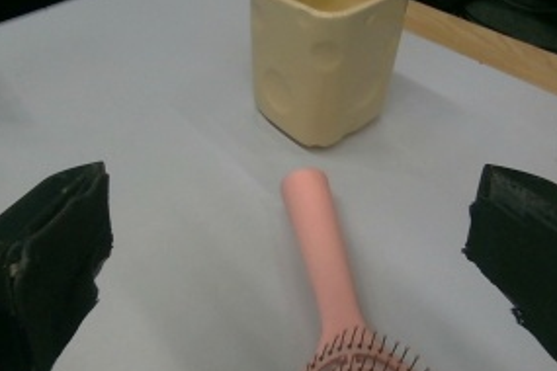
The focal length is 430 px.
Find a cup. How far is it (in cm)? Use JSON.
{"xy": [327, 45], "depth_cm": 24.1}
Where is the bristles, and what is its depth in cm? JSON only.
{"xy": [364, 370], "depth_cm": 18.8}
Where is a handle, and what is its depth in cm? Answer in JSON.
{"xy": [317, 239], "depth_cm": 23.0}
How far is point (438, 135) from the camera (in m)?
0.31
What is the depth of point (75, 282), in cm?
7.8
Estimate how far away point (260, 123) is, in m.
0.33
